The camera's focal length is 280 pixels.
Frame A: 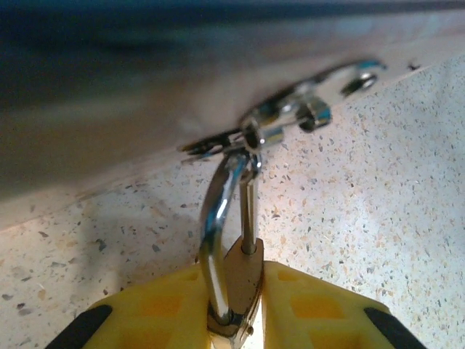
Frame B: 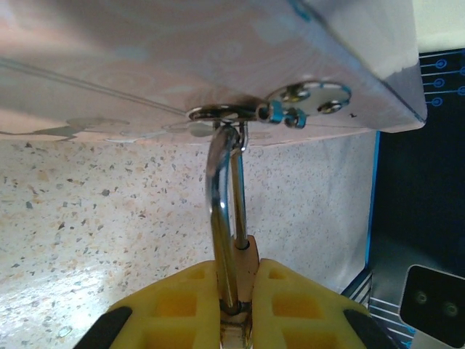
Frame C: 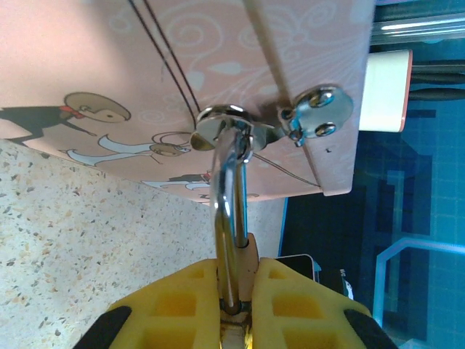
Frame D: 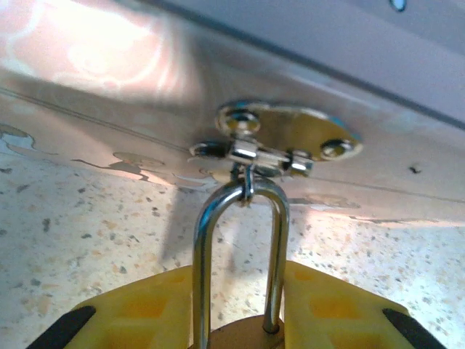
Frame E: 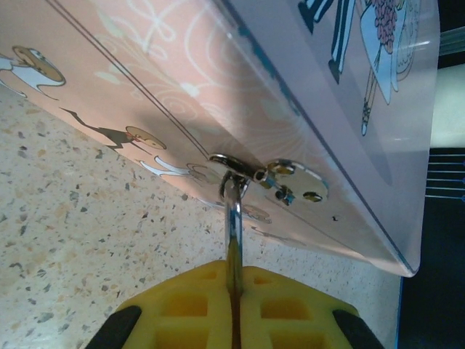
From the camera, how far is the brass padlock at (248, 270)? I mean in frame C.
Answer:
8.1 cm
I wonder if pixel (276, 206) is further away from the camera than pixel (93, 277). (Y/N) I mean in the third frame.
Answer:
Y
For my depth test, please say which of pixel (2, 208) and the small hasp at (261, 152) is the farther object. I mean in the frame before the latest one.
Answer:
pixel (2, 208)
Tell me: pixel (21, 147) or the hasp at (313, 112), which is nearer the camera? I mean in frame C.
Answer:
the hasp at (313, 112)
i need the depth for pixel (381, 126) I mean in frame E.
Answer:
8.7 cm
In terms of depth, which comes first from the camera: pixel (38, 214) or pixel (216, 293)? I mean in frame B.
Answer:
pixel (216, 293)
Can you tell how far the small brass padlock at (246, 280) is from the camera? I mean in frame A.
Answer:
8.0 cm
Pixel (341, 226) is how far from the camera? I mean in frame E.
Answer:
9.3 cm
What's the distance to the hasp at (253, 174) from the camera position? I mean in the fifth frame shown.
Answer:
7.3 cm
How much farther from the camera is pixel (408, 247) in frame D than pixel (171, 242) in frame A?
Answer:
5.0 cm
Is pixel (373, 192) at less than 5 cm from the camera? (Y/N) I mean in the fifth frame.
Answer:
N
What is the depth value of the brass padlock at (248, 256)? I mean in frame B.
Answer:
8.6 cm
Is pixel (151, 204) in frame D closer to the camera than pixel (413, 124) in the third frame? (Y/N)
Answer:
Y
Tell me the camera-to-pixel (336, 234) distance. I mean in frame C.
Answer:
64.2 cm
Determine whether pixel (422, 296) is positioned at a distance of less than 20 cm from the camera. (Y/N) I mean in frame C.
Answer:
N
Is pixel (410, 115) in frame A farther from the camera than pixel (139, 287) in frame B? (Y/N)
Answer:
Y
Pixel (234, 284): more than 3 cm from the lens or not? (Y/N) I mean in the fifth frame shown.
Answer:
Y
